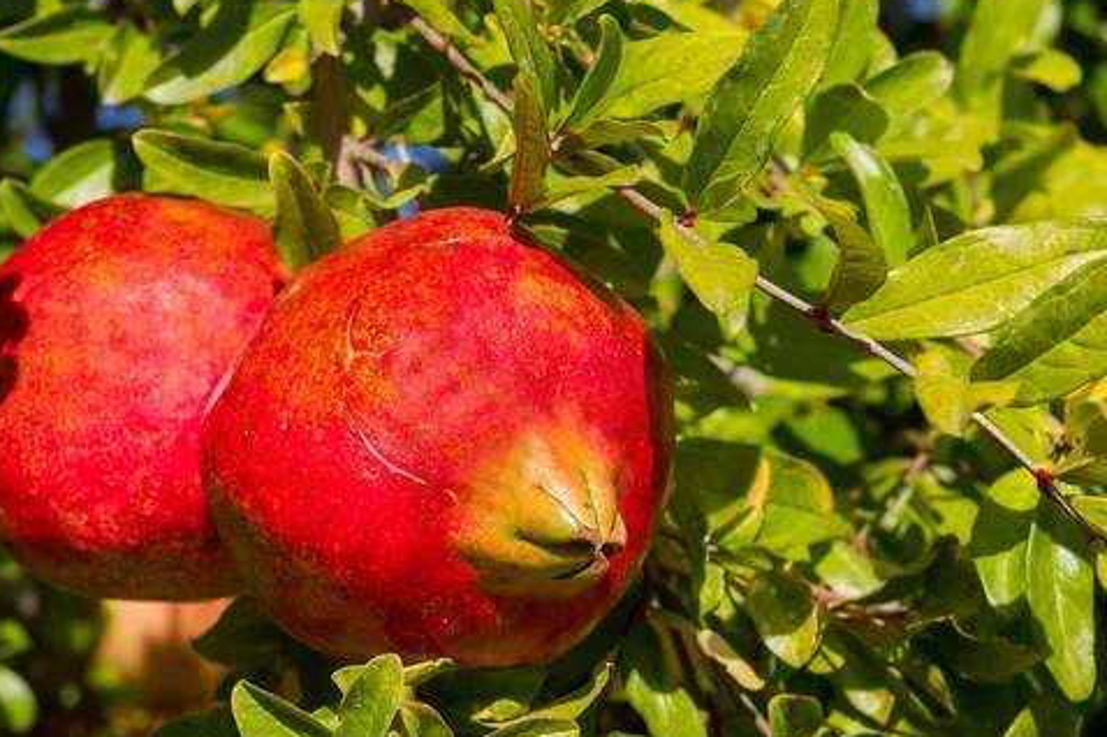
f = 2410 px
Along its longest axis, the green leaf at (x=1061, y=601) measures 4.3 centimeters.
To grasp the red pomegranate at (x=443, y=446), the gripper must open about 9.1 centimeters.
The real-world width of the green leaf at (x=1061, y=601) is close to 1.3 centimeters.
